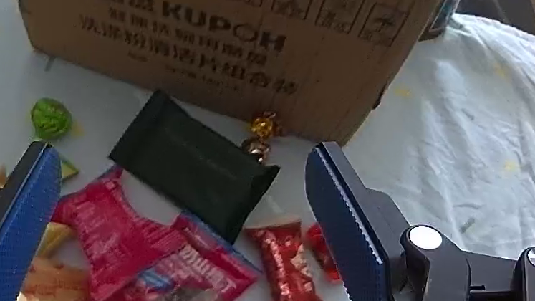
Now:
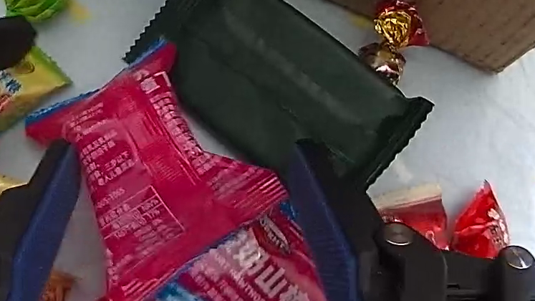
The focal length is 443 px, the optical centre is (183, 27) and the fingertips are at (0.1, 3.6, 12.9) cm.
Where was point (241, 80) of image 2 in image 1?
[176, 164]
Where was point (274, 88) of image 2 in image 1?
[194, 166]
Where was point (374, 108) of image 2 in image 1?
[249, 173]
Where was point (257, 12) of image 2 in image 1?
[182, 127]
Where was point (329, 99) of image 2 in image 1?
[224, 170]
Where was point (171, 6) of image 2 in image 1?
[133, 126]
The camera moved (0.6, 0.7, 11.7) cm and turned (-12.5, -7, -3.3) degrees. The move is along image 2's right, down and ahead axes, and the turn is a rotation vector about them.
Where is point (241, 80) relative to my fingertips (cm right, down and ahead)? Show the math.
In image 1: (176, 164)
Lens distortion: small
With the camera's turn undone = (176, 164) rotated by (12.5, 7, 3.3) degrees = (225, 65)
Parallax in x = 225 - 241 = -16 px
Pixels from centre = 225 - 183 = 42 px
Depth = (focal length * move right - pixels from centre * move ahead) / parallax = (443 * 0.6 - 42 * 11.7) / (-16) = (265.8 - 491.4) / (-16) = -225.6 / (-16) = 14.1 cm
Right of the camera = (x - centre x) * depth / focal length = (241 - 183) * 14.1 / 443 = 1.8 cm
Down from the camera = (y - centre y) * depth / focal length = (80 - 27) * 14.1 / 443 = 1.7 cm
From the fingertips = (right, down, depth) - fingertips = (1.8, 1.7, 14.1) - (0.1, 3.6, 12.9) = (1.7, -1.9, 1.2) cm
Is that point where the fingertips would close? no
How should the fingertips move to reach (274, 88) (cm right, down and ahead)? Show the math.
In image 1: (194, 166)
Lens distortion: small
With the camera's turn undone = (194, 166) rotated by (12.5, 7, 3.3) degrees = (242, 68)
Parallax in x = 242 - 274 = -32 px
Pixels from centre = 242 - 183 = 59 px
Depth = (focal length * move right - pixels from centre * move ahead) / parallax = (443 * 0.6 - 59 * 11.7) / (-32) = (265.8 - 690.3) / (-32) = -424.5 / (-32) = 13.3 cm
Right of the camera = (x - centre x) * depth / focal length = (274 - 183) * 13.3 / 443 = 2.7 cm
Down from the camera = (y - centre y) * depth / focal length = (88 - 27) * 13.3 / 443 = 1.8 cm
From the fingertips = (right, down, depth) - fingertips = (2.7, 1.8, 13.3) - (0.1, 3.6, 12.9) = (2.6, -1.8, 0.4) cm
Is that point where the fingertips would close? maybe
